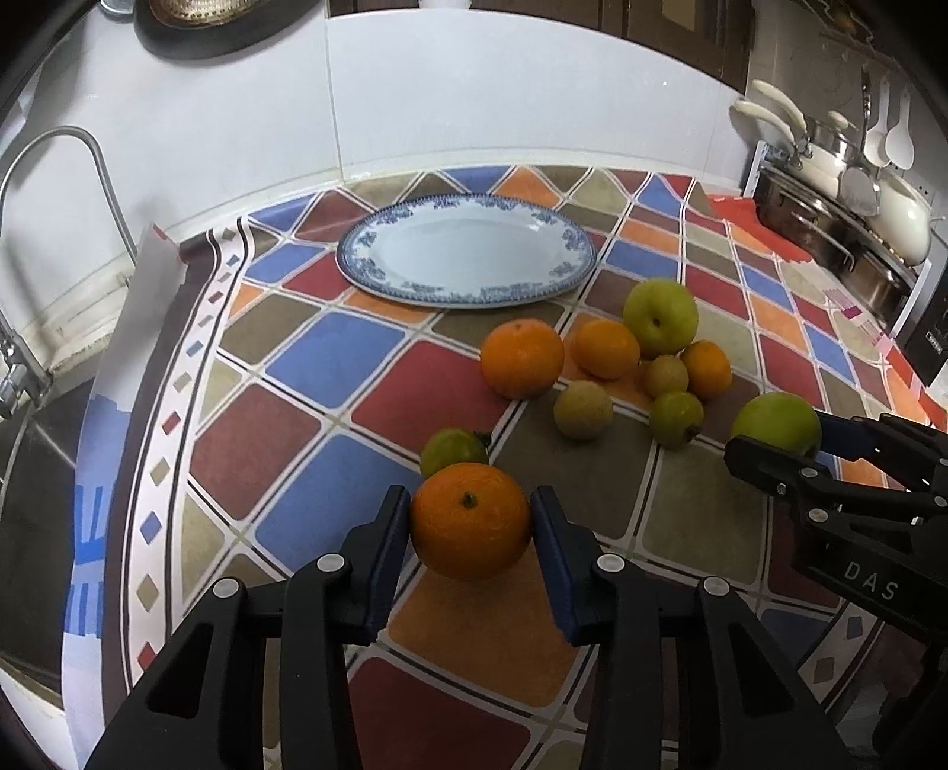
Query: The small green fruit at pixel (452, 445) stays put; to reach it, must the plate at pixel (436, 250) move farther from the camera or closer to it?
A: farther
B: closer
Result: B
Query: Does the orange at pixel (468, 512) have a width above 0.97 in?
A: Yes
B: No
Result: A
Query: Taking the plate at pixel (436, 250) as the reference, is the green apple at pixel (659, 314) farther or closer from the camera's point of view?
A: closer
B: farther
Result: A
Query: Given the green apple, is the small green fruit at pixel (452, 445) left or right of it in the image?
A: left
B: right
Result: A
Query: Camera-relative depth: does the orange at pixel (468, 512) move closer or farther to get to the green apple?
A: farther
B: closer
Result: A
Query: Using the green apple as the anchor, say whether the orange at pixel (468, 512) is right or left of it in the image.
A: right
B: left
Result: B
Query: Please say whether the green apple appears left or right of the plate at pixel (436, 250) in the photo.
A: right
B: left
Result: A
